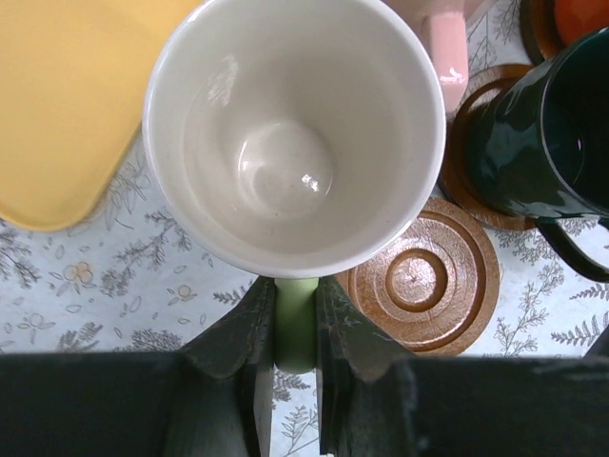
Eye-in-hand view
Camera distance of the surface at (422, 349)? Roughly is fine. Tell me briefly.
From the lens, the surface at (422, 349) is about 261 mm away.
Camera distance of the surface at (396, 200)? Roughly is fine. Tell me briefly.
From the lens, the surface at (396, 200) is about 118 mm away.
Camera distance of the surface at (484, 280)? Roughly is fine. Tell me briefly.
From the lens, the surface at (484, 280) is about 264 mm away.
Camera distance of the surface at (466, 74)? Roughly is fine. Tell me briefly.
From the lens, the surface at (466, 74) is about 163 mm away.
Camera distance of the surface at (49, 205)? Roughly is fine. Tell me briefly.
From the lens, the surface at (49, 205) is about 253 mm away.
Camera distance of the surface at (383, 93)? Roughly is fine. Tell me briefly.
From the lens, the surface at (383, 93) is about 124 mm away.
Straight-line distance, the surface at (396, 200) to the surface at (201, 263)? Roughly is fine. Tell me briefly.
As the crow flies, the surface at (396, 200) to the surface at (201, 263) is 174 mm.
